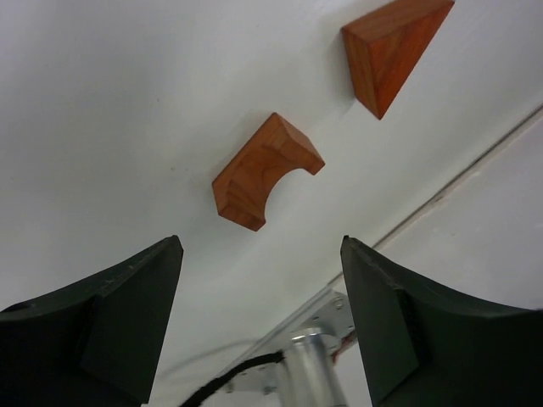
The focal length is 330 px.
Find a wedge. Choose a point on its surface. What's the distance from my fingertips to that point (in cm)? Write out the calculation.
Where the fingertips would meet: pixel (259, 245), depth ~ 14.9 cm
Wedge: pixel (394, 47), depth ~ 14.8 cm
Forward = object depth - fingertip depth = 14.8 - 14.9 = -0.1 cm
Right of the fingertips ~ 6.0 cm
Down from the fingertips ~ -8.9 cm
Total distance = sqrt(forward**2 + right**2 + down**2) = sqrt((-0.1)**2 + 6.0**2 + (-8.9)**2) = 10.7 cm
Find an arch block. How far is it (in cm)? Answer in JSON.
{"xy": [265, 174], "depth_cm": 19.1}
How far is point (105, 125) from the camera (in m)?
0.165
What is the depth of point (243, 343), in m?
0.352
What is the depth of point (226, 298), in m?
0.289
